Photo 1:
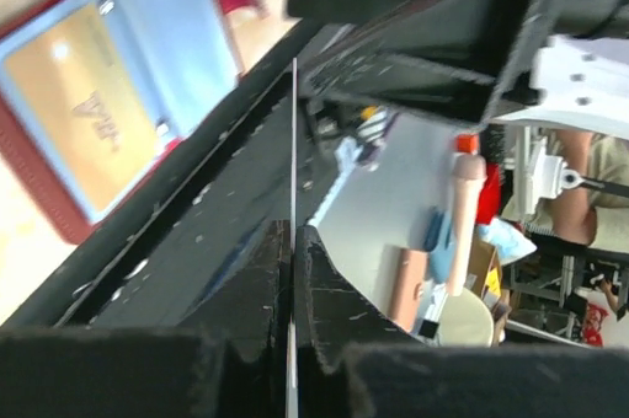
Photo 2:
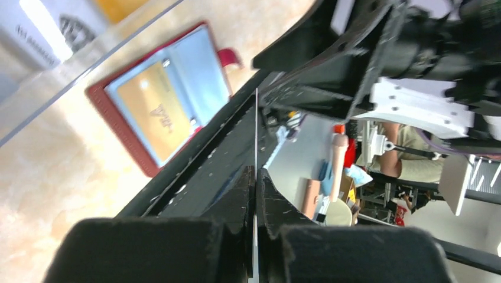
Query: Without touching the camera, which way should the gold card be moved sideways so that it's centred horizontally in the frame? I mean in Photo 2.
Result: Right
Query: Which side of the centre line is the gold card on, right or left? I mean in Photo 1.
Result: Left
